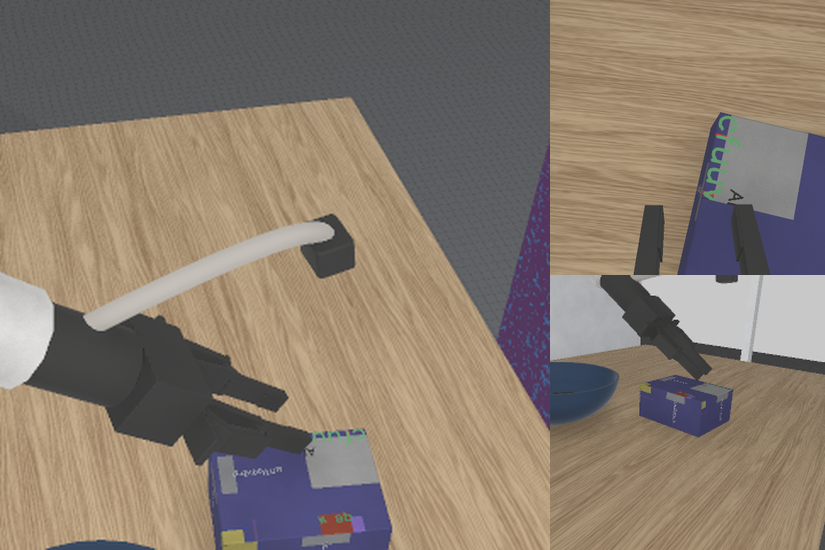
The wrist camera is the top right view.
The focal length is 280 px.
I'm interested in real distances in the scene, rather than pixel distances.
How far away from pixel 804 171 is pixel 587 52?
0.178 meters

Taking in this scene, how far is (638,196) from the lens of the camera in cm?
20.3

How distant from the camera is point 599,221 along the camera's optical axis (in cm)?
20.0

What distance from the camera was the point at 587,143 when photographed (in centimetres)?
20.7

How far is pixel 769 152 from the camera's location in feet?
0.506

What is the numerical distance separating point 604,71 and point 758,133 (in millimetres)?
130

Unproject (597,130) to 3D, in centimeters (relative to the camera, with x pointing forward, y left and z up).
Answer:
(20.8, 6.8, 0.6)

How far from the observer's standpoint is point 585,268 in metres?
0.195

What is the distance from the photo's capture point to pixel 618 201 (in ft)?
0.662

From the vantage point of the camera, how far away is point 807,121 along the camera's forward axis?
0.213 metres

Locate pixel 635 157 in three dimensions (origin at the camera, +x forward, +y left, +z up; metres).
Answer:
(0.206, 0.039, -0.015)

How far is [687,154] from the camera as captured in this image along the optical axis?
20.8 centimetres

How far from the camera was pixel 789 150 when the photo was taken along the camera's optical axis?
15.5cm

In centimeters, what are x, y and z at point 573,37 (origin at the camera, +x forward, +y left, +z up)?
(21.8, 9.0, 7.9)
